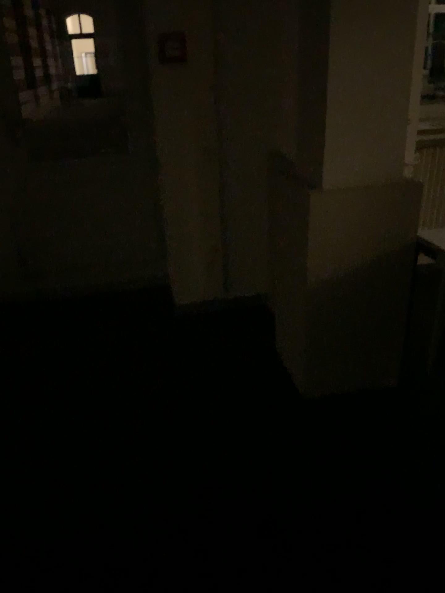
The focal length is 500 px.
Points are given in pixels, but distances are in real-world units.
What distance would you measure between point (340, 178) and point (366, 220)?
20 cm

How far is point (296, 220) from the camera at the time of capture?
2.15m

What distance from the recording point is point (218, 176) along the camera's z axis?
2.84m

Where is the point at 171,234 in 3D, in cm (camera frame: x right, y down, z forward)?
(-30, -34, 298)

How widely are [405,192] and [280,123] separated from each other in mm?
991

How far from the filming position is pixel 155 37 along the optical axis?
8.16 ft

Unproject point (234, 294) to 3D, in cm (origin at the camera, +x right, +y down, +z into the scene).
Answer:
(8, 3, 319)

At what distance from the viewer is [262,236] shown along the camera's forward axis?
3.03 metres

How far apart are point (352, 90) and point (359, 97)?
39mm

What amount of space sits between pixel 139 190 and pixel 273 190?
3.02 ft

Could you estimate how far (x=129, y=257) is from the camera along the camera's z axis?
11.3ft

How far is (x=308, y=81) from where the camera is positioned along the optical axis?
2.00 metres

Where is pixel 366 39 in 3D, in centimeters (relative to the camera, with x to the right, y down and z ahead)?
(52, -89, 177)

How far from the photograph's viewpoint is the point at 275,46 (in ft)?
8.54

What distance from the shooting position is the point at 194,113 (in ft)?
8.58

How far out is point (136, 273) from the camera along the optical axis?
3502mm
